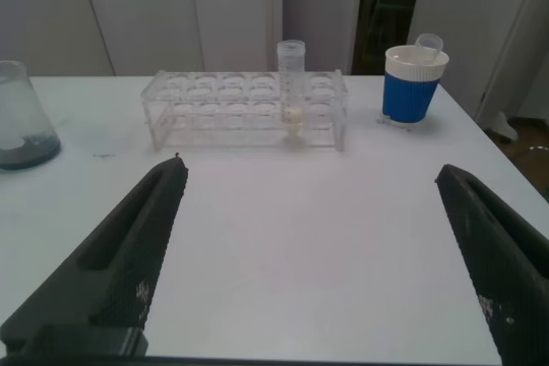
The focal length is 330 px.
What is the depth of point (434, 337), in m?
0.230
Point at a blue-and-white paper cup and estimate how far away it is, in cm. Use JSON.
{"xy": [416, 62], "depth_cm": 43.2}
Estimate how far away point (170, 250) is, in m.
0.292
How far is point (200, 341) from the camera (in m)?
0.230
